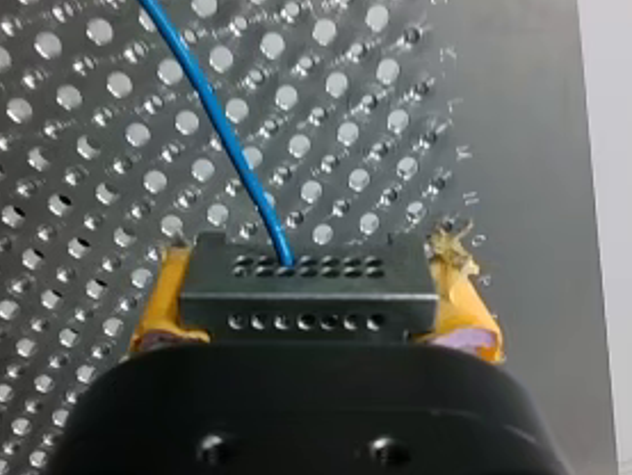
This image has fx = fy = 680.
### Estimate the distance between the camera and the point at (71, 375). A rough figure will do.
13 inches

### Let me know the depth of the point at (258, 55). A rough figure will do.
11 inches

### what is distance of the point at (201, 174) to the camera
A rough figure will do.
12 inches

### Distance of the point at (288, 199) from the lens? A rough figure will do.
12 inches

